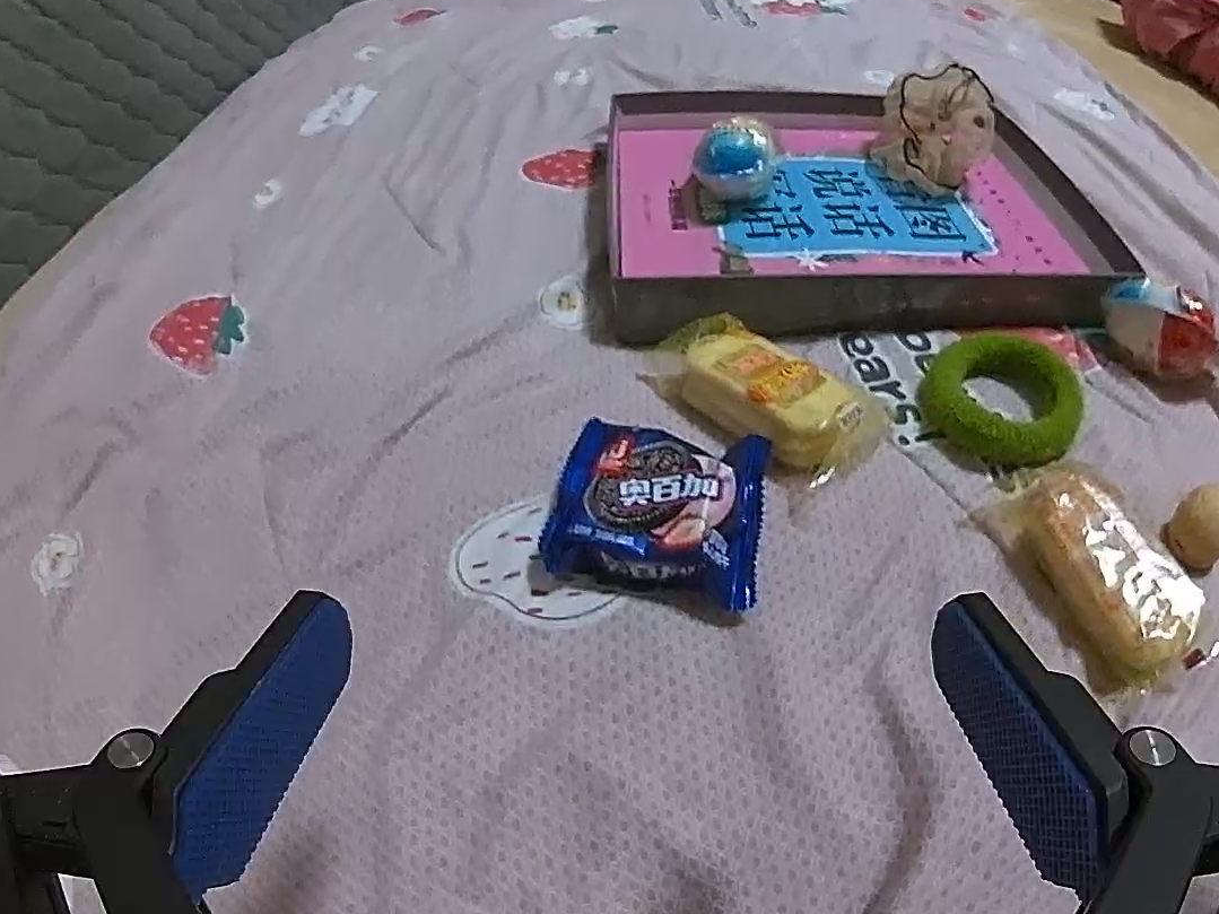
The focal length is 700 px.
If the image were displayed upside down on a monitor, which of the blue foil egg at pixel x=737, y=159 or the yellow snack pack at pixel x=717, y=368 would a viewer see further up the screen?
the yellow snack pack
Is it correct to say that the blue foil egg at pixel x=737, y=159 sits nearer to the camera than the blue cookie packet at pixel x=649, y=511?
no
Which has less clearance from the photo's top edge, the blue cookie packet at pixel x=649, y=511 or the yellow snack pack?
the yellow snack pack
